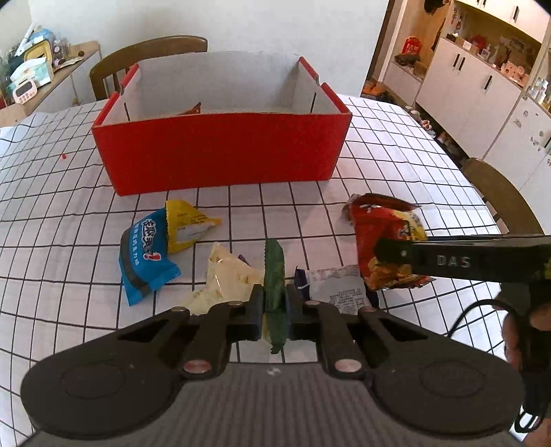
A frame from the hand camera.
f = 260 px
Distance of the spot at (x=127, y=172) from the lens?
10.0 inches

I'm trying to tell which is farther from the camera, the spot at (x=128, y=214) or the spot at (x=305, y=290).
The spot at (x=128, y=214)

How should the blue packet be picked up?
Pinch it gently, without crushing it.

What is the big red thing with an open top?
It is a red box with a pale interior.

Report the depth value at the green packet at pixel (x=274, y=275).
5.2 inches

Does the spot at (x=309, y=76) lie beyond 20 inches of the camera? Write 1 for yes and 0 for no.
0

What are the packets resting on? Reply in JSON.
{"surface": "table", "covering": "white cloth with dark grid lines"}

